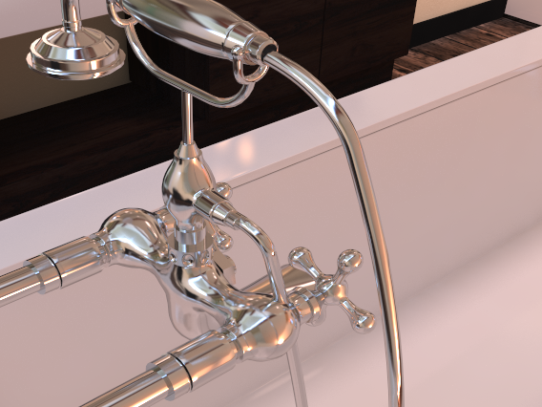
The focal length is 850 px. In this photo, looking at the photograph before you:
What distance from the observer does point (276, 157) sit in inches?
44.6

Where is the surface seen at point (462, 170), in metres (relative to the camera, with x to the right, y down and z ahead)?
(0.33, -0.06, 1.47)

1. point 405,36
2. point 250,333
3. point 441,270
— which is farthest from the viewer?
point 405,36

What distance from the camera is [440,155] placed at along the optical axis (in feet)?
4.60

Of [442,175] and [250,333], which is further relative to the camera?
[442,175]

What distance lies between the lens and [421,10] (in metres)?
3.35

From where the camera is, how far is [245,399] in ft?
4.16

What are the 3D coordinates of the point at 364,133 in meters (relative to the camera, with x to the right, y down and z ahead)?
(0.13, -0.10, 1.23)

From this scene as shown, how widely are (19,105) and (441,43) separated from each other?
72.1 inches

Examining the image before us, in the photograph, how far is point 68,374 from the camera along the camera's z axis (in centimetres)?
104

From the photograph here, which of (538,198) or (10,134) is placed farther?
(10,134)

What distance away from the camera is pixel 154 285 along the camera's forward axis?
1070 mm

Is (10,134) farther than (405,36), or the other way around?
(405,36)

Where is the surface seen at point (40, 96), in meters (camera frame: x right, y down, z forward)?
(-0.62, -0.29, 2.33)

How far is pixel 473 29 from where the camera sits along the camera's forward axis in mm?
3628

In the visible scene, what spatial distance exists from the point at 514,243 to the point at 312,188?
2.07 feet

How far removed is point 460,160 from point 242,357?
0.96m

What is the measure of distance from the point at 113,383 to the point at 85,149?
111 cm

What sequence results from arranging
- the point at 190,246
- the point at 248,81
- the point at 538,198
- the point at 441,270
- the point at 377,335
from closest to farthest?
1. the point at 248,81
2. the point at 190,246
3. the point at 377,335
4. the point at 441,270
5. the point at 538,198

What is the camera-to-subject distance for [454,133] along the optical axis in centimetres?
140

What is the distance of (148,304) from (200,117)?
1.27 meters

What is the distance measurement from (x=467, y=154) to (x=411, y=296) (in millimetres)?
267

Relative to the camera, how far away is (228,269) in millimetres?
651
